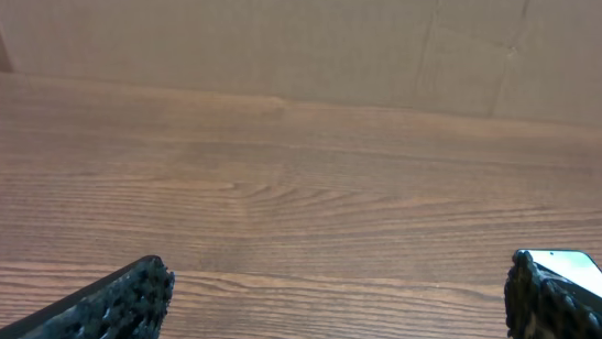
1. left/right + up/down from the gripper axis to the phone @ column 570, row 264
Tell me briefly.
It's 21.1 cm right and 16.9 cm down.
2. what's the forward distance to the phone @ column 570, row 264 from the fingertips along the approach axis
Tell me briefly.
It's 17.8 cm.
